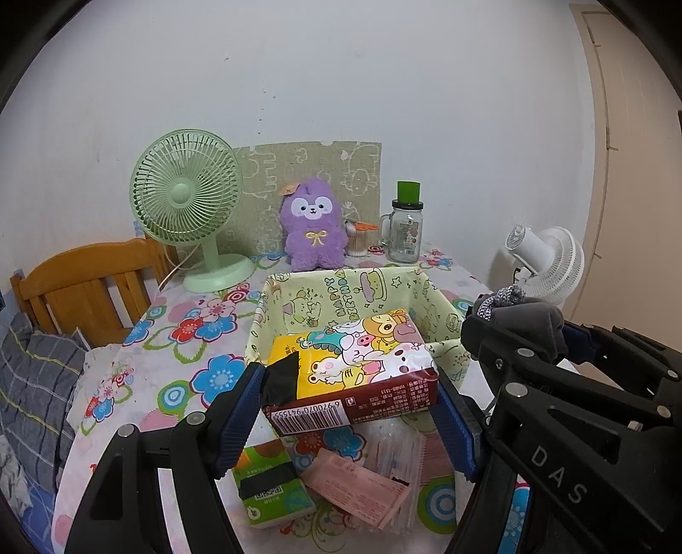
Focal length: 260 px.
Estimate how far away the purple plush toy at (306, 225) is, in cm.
56.8
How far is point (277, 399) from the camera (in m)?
0.098
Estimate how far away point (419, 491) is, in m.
0.174
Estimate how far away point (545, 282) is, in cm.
62.4
